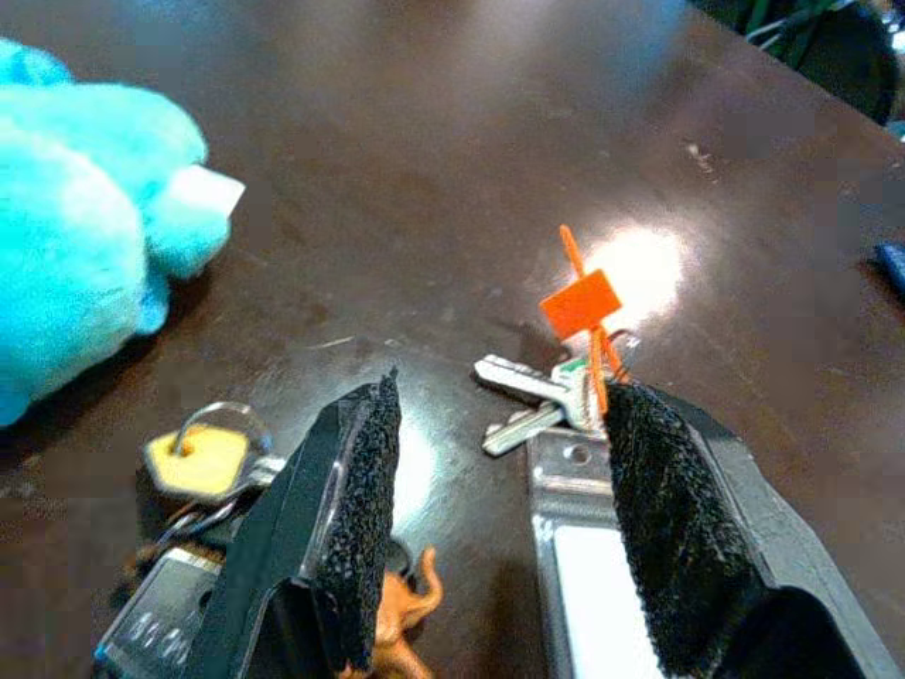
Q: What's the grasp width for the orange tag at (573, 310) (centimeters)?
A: 1.4cm
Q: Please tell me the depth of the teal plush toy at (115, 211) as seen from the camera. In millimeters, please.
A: 115mm
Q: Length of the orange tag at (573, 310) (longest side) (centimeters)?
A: 2.1cm
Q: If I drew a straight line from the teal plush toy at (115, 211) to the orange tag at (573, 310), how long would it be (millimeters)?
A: 120mm
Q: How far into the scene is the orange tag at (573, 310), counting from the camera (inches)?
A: 6.9in
